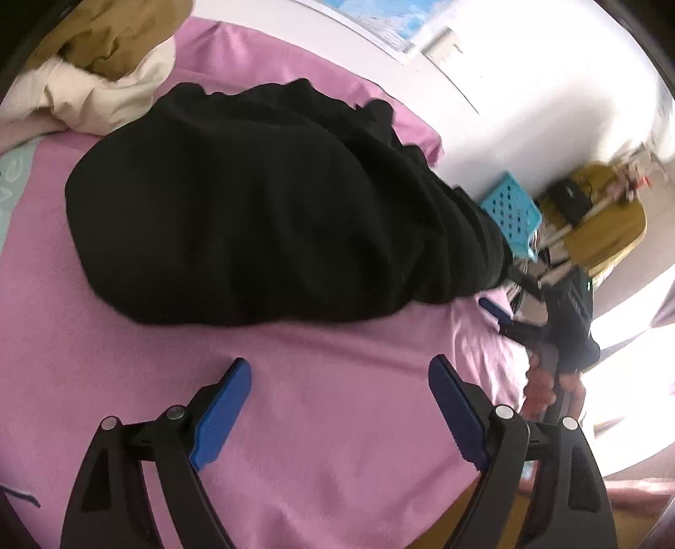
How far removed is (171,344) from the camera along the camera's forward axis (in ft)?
0.349

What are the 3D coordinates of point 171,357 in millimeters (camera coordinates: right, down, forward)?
(-80, 33, 104)

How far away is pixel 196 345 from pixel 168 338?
0.015 metres

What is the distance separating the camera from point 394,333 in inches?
7.81

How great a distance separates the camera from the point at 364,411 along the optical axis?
15.2 cm

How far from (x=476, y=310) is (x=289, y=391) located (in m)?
0.261

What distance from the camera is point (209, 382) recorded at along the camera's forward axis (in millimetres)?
109

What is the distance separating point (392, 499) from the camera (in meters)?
0.128

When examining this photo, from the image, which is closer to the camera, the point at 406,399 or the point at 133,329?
the point at 133,329

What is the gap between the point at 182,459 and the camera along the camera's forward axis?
1.87 inches

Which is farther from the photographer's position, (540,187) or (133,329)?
(540,187)

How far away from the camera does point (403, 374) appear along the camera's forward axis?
182 millimetres

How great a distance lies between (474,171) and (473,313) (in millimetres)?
608

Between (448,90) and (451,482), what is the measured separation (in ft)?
2.092

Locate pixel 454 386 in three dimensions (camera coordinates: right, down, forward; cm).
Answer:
(4.5, 3.7, 8.7)

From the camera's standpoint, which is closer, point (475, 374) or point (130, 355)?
point (130, 355)

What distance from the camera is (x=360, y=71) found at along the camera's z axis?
13.10 inches

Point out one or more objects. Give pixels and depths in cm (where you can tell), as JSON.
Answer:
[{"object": "large black garment", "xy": [269, 210]}, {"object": "blue perforated basket", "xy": [511, 210], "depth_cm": 70.2}, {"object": "pink bed sheet", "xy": [337, 401], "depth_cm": 14.6}]
